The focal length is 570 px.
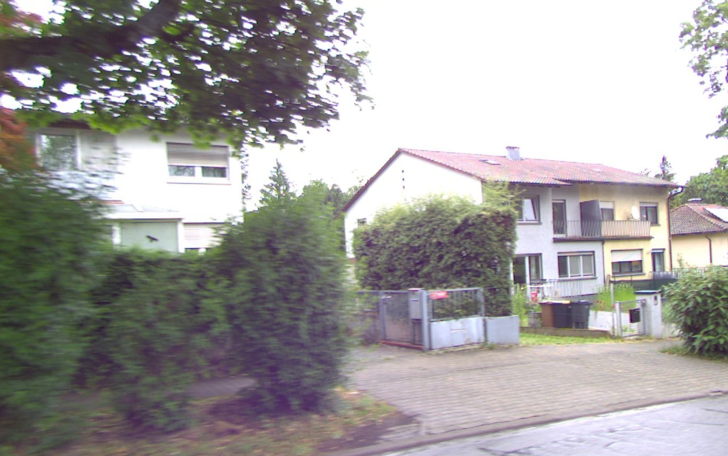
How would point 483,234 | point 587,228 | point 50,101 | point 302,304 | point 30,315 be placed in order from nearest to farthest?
point 30,315 < point 302,304 < point 50,101 < point 483,234 < point 587,228

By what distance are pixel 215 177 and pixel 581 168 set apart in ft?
78.0

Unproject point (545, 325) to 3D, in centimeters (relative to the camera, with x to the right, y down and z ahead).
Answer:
(511, 264, 1578)

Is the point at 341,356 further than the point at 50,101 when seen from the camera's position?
No

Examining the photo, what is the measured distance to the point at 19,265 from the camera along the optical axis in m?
4.49

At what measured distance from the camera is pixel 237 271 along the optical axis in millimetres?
5995

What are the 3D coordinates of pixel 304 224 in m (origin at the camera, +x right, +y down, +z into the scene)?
(-0.70, -0.04, 6.72)

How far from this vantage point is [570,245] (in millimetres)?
30255

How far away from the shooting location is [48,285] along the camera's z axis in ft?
15.9

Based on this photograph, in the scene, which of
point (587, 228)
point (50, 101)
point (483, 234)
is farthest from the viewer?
point (587, 228)

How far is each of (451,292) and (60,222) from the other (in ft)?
26.2

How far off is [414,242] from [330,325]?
752 centimetres

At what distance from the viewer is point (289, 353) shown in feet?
19.4

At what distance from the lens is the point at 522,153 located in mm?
37525

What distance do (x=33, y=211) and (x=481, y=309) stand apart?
358 inches

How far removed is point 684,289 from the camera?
1122 cm

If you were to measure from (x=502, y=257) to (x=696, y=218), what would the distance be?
143 ft

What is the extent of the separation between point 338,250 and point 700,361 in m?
7.50

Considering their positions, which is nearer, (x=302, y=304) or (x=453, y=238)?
(x=302, y=304)

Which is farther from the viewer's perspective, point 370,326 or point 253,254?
point 370,326

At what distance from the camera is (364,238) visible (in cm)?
1573

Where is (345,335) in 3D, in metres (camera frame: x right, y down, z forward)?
(-0.22, 1.20, 6.50)

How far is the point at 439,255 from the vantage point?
42.5 feet
